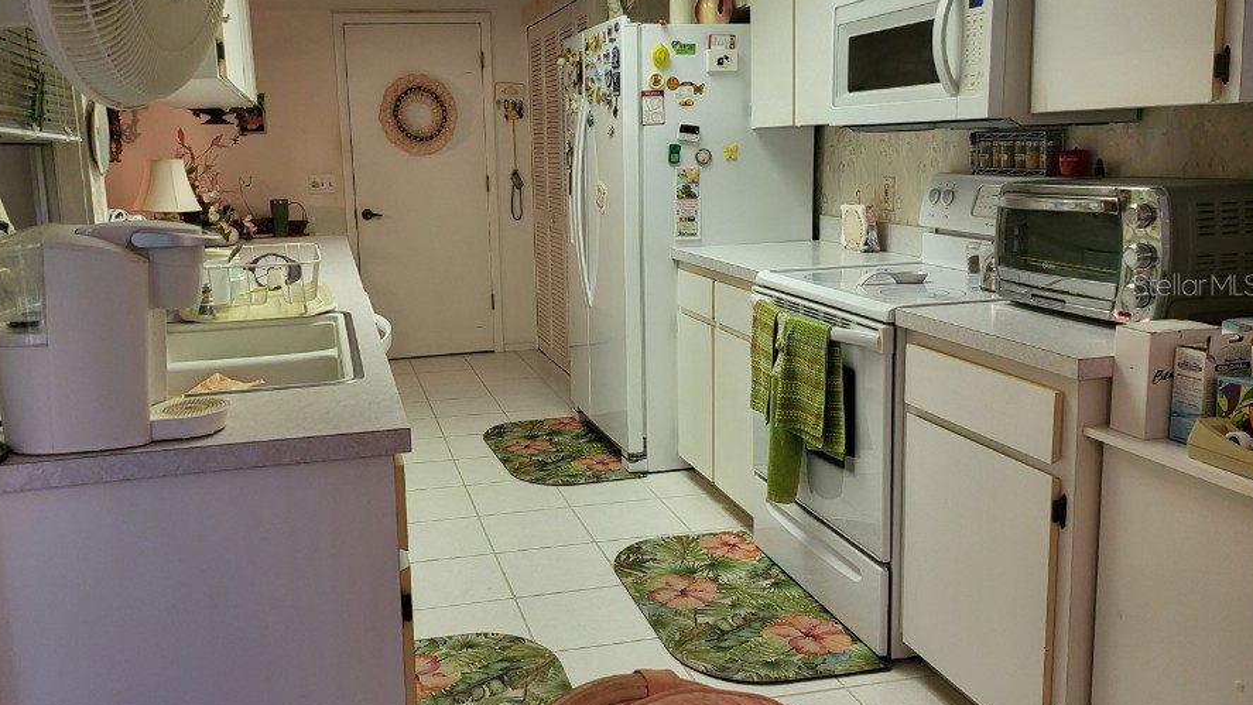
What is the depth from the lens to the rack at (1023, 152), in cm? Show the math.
Edge pixels: (970, 147), (1064, 147)
Real size parallel to the image plane ~ 25.7 cm
Apparent size = 1064 - 970 = 94 px
Focal length ~ 1000 px
Distance = focal length * real size / apparent size = 1000 * 25.7 / 94 = 273.4 cm
